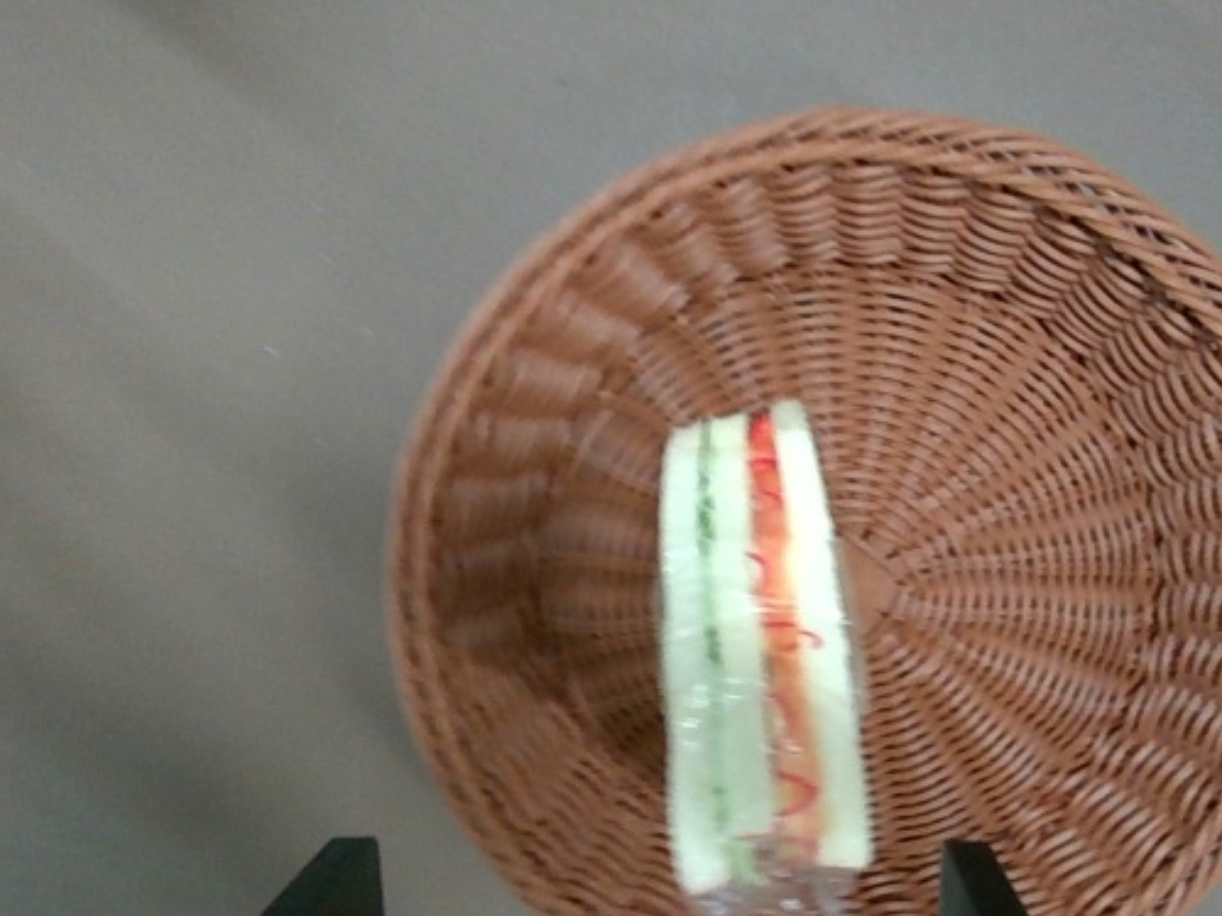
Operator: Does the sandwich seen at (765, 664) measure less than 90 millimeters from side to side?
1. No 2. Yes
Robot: 2
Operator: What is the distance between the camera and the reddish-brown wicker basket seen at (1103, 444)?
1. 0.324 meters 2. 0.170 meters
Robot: 1
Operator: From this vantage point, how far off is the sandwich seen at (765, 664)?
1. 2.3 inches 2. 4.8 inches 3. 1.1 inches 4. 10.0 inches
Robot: 4
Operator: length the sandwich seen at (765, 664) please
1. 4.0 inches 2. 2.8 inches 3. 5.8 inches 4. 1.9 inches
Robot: 3
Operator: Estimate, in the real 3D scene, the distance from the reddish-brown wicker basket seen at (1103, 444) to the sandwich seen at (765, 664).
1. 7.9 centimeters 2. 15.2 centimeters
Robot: 2
